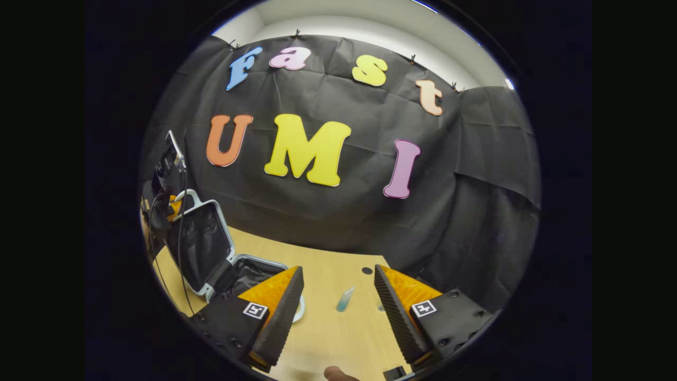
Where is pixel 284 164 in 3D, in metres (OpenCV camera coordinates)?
(-0.236, -0.220, 0.758)

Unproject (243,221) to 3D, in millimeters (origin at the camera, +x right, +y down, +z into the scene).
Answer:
(-492, 92, 835)

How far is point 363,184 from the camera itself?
79.2 centimetres

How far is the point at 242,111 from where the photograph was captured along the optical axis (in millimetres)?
687

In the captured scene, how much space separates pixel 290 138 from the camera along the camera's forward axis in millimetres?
726

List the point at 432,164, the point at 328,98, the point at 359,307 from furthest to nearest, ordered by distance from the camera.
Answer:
the point at 432,164, the point at 328,98, the point at 359,307

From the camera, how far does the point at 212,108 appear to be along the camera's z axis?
2.159ft

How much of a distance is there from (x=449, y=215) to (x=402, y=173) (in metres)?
0.485

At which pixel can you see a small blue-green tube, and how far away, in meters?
[345, 299], 0.444 meters

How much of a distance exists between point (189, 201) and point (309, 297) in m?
0.940

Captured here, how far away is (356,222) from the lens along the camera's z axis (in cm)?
85.7

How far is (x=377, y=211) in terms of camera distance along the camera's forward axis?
0.852m

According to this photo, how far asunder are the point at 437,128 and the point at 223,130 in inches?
46.05

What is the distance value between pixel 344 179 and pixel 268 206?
398 mm

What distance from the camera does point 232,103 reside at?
0.665 meters

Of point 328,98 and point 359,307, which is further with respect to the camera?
point 328,98

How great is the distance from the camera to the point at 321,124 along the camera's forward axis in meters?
0.717

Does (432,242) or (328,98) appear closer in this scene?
(328,98)
